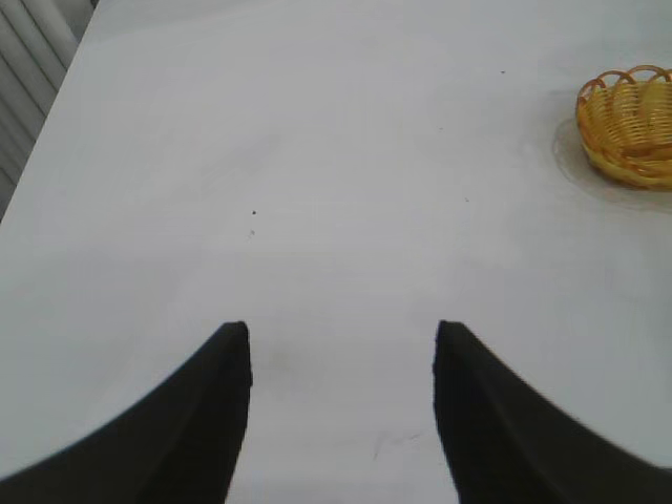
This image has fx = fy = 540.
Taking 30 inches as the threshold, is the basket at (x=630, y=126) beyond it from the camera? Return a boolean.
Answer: false
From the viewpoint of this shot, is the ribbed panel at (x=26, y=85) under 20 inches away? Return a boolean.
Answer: false
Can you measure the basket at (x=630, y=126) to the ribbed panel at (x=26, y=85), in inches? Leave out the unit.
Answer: 25.0
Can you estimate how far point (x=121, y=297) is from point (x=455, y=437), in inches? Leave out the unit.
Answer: 13.3
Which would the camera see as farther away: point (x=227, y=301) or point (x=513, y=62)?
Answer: point (x=513, y=62)
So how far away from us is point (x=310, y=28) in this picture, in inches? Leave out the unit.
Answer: 22.9
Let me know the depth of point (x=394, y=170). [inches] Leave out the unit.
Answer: 18.1
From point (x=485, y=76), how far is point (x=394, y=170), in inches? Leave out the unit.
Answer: 6.1
